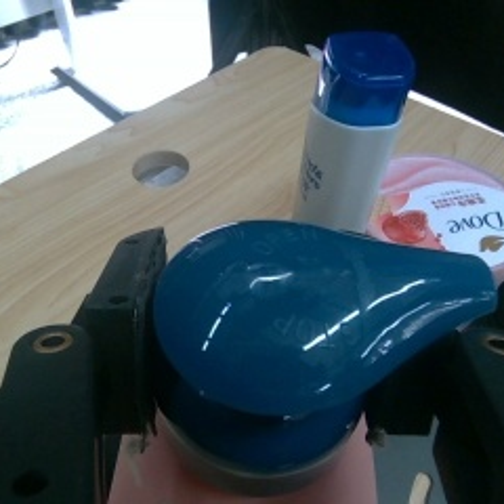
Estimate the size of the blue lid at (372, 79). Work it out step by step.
True span ≈ 3.4 cm
Edges: (322, 69), (411, 88)
Span in pixels = √((411 - 322)² + (88 - 69)²) = 91 px
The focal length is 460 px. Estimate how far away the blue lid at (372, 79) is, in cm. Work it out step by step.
Depth = focal length × true span / span in pixels = 460 × 3.4 / 91 = 17.2 cm
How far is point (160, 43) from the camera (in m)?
1.858
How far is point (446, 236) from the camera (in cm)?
24.2
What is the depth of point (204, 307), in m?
0.072
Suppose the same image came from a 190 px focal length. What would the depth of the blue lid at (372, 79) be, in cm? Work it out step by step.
Depth = focal length × true span / span in pixels = 190 × 3.4 / 91 = 7.1 cm
